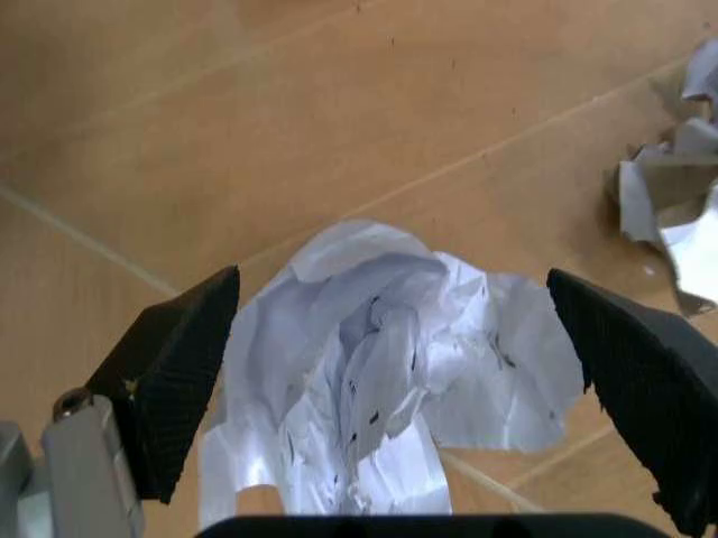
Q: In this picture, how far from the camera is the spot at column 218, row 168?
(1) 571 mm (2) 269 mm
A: 2
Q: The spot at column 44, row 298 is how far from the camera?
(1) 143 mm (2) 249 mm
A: 2
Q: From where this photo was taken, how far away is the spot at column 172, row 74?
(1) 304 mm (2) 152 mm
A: 1
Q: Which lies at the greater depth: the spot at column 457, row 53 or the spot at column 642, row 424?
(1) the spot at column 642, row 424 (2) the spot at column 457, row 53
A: 2
